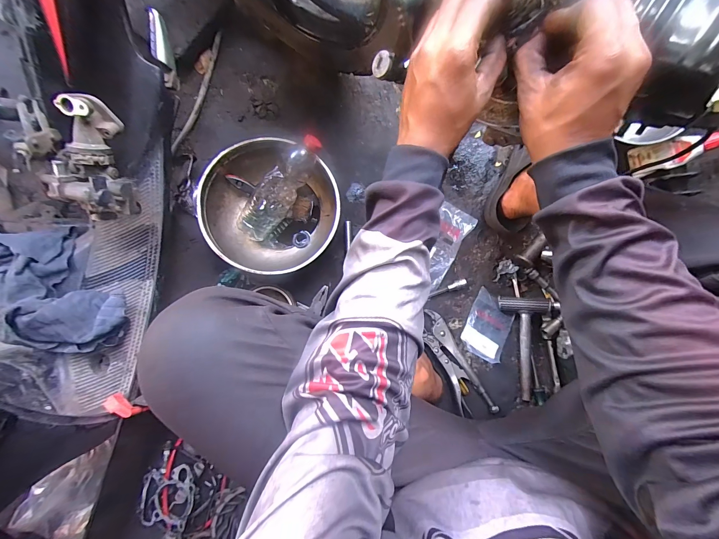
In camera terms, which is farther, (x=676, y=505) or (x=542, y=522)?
(x=542, y=522)

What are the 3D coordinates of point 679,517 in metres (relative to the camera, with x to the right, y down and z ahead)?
(0.206, 0.160, 0.199)

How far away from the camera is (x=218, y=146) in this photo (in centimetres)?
65.1

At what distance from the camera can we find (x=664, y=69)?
0.874 ft

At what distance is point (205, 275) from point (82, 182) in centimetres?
33.0

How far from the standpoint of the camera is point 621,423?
0.240 m

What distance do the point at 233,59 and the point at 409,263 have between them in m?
0.643

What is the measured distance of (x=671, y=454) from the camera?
0.716 feet

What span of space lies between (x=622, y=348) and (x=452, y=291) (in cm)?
41.5

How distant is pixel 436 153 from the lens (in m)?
0.287

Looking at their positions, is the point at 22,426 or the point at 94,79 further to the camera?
the point at 94,79

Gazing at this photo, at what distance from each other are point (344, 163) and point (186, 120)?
332 millimetres

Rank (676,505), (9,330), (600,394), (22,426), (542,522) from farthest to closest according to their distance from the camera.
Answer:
1. (9,330)
2. (22,426)
3. (600,394)
4. (542,522)
5. (676,505)

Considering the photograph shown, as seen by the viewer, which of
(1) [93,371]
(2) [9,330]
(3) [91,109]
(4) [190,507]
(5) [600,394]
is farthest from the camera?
(4) [190,507]

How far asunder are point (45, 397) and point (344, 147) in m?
0.679

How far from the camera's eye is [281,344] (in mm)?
291

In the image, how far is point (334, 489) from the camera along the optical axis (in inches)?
8.28

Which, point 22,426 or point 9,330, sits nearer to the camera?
point 22,426

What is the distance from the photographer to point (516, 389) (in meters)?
0.648

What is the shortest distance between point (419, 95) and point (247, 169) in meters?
0.436

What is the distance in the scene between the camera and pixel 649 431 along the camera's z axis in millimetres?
225

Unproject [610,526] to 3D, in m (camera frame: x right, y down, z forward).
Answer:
(0.229, 0.234, 0.281)

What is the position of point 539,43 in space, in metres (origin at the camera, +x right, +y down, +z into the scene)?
(0.152, -0.191, 0.260)
